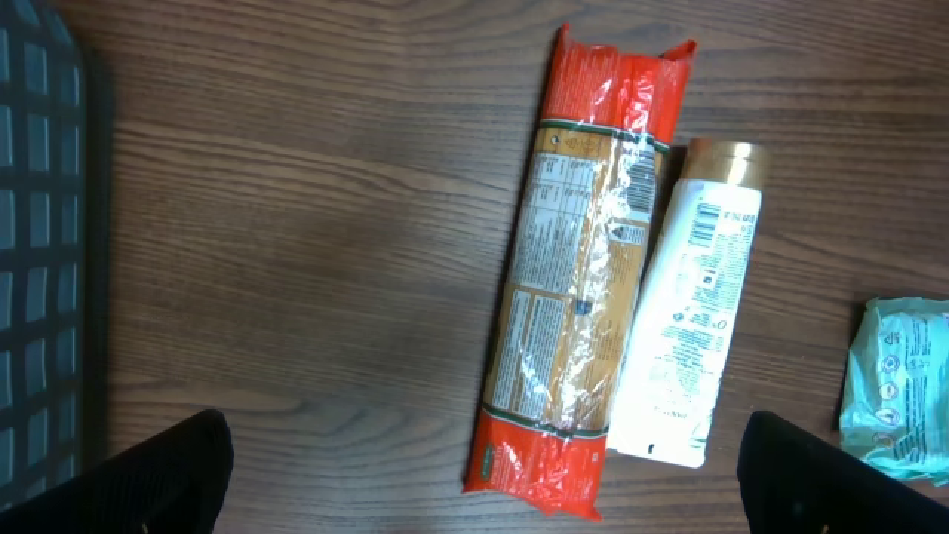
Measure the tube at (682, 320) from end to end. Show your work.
True size: about 21.0 cm
Edge pixels: (652, 458), (723, 141)
Apparent size = sqrt((723 - 652)^2 + (458 - 141)^2) = 325 px
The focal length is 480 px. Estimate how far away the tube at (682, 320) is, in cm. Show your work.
Distance from the camera = focal length * true size / apparent size = 480 * 21.0 / 325 = 31.0 cm
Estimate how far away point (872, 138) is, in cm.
32.7
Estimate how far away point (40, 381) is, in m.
0.237
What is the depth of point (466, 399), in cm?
32.9
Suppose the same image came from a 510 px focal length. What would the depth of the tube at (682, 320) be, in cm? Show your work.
Distance from the camera = focal length * true size / apparent size = 510 * 21.0 / 325 = 33.0 cm
